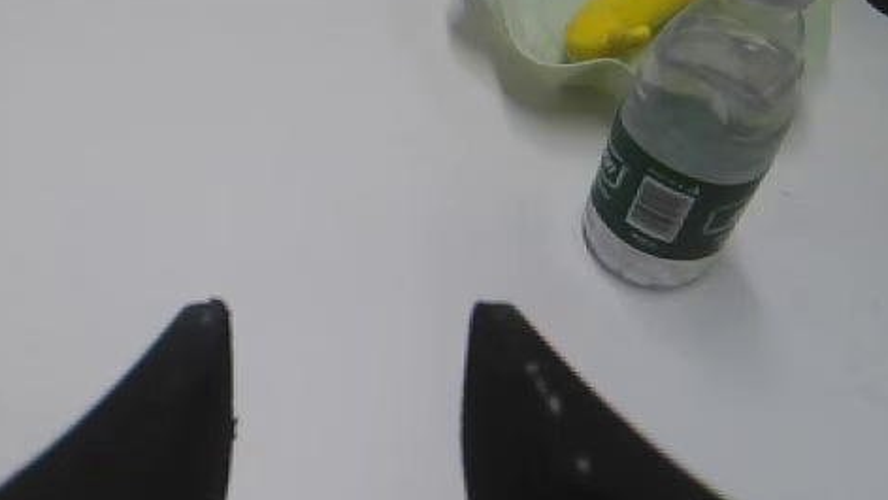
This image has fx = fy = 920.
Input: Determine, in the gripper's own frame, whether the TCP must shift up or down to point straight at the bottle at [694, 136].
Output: Down.
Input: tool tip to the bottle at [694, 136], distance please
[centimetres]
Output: Approximately 27 centimetres.
